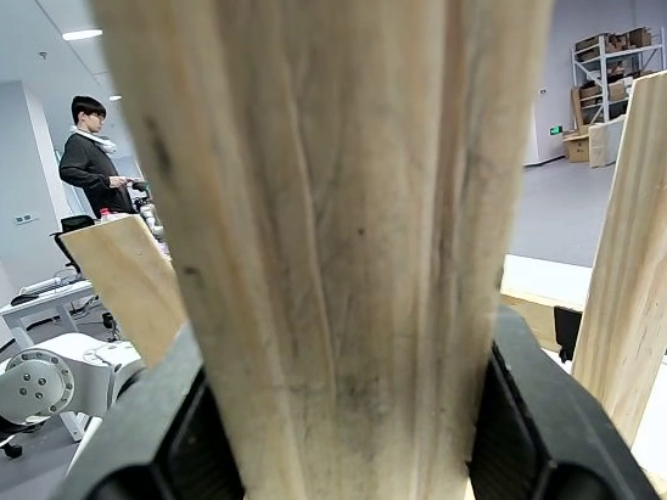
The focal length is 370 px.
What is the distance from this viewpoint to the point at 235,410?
0.197ft

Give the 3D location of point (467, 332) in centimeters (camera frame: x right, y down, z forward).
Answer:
(2.1, 1.3, 5.6)

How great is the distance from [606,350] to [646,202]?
0.184 feet

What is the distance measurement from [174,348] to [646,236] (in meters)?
0.13

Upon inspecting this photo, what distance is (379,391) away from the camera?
59 mm

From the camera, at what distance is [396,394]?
0.06 m

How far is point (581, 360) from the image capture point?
13.7 cm

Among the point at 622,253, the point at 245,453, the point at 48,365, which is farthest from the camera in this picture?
the point at 48,365

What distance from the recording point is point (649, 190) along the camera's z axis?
0.343 ft

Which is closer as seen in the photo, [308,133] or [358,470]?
[308,133]

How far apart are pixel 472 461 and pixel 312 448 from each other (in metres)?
0.03

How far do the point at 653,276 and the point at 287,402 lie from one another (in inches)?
4.95

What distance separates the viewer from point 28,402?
0.30 meters

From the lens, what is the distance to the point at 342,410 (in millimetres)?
60

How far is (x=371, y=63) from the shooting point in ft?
0.14

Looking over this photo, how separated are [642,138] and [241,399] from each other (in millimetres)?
124

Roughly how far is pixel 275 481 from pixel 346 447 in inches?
0.61

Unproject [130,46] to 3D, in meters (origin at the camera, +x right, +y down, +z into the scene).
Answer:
(-0.022, -0.022, 0.042)

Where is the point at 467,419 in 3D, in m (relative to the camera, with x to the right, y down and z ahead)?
(0.024, 0.030, 0.063)

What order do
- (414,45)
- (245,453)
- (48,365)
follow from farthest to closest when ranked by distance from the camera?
1. (48,365)
2. (245,453)
3. (414,45)

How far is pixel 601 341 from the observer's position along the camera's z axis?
0.422ft

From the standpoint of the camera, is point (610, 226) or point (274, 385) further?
point (610, 226)

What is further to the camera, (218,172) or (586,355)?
(586,355)
